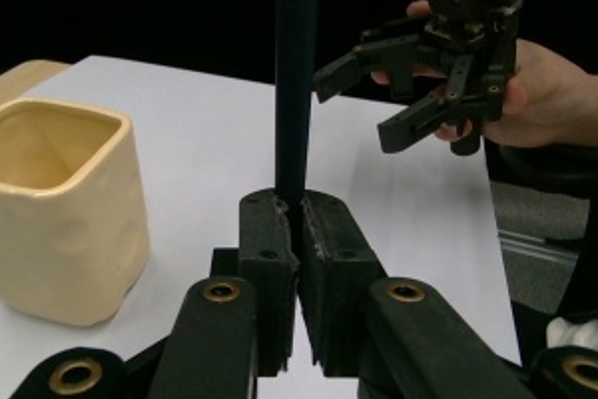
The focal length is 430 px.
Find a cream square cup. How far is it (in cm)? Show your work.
Pixel: (32, 176)
Edge pixels: (4, 106), (117, 308)
Apparent span = sqrt((117 - 4)**2 + (308 - 106)**2) = 231 px
True span ~ 13.5 cm
Distance from the camera = focal length * true span / apparent span = 430 * 13.5 / 231 = 25.1 cm
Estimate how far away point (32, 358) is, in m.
0.256
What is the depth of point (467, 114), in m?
0.262
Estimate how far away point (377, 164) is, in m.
0.422
